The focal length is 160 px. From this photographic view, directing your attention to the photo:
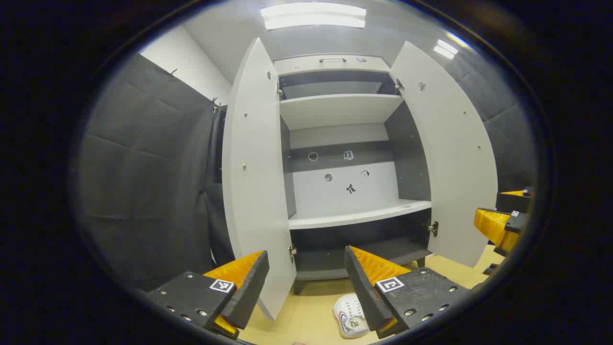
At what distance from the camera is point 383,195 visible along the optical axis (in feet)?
2.353

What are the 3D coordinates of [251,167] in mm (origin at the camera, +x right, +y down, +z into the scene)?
(-97, -13, 262)

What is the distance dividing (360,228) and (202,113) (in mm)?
1594

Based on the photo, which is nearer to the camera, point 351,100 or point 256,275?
point 256,275

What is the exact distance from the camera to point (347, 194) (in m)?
0.730

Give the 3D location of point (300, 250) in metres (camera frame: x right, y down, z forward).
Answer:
(-0.025, 0.389, 0.616)

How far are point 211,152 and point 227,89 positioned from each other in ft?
6.898

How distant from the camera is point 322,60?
63.0cm

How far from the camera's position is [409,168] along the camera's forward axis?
1.849 feet

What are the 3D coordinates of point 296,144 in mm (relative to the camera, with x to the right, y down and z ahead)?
(-49, -178, 785)

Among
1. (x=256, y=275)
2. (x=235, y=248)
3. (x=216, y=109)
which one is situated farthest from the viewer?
(x=216, y=109)

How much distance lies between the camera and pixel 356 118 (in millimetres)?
745

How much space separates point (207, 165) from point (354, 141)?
3.716 feet

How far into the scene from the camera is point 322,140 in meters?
0.781

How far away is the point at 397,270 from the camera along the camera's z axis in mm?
76

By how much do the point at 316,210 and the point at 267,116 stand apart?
532 mm

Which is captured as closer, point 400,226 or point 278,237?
point 278,237

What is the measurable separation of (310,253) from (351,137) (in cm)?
67.7

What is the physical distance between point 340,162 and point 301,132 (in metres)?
0.272

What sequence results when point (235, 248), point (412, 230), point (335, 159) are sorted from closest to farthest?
point (235, 248) → point (412, 230) → point (335, 159)

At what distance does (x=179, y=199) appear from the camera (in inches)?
28.88

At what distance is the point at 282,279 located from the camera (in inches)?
10.98

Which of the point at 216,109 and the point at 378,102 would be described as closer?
the point at 378,102
